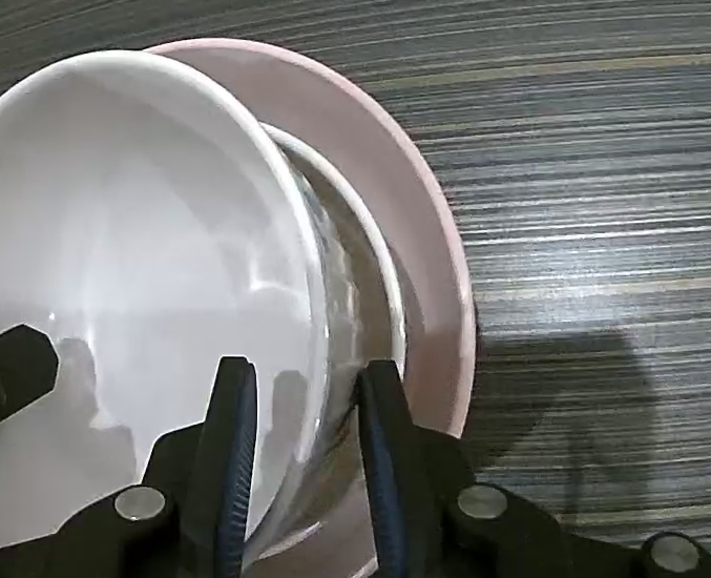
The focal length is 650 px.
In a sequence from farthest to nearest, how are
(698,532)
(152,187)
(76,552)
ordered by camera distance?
(698,532), (152,187), (76,552)

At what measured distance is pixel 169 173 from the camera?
0.16 metres

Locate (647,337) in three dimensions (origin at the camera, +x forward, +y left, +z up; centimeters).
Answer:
(20.1, -9.7, -1.8)

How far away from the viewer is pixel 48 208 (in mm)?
165

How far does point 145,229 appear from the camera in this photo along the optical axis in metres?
0.17

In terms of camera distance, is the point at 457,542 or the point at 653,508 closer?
the point at 457,542

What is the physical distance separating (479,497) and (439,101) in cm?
17.3

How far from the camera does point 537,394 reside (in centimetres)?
21.1

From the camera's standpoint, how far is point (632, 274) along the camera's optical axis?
0.20m

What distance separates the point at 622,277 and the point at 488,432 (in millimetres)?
68

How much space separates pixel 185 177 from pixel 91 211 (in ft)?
0.10

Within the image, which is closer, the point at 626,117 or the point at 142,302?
the point at 142,302

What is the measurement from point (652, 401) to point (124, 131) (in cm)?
18.1

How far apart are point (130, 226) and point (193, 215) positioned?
0.065 feet

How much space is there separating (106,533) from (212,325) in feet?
0.33

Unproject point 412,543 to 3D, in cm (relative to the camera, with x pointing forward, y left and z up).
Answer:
(7.8, -0.7, -3.2)

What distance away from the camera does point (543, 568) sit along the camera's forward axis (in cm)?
7.1

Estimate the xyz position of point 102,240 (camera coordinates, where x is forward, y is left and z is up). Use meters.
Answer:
(0.172, 0.071, 0.013)

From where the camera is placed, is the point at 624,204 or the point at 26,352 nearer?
the point at 26,352

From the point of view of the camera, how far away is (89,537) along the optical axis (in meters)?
0.07

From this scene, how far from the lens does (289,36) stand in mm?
246

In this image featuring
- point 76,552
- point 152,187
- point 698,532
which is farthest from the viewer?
point 698,532

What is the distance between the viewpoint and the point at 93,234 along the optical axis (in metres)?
0.17
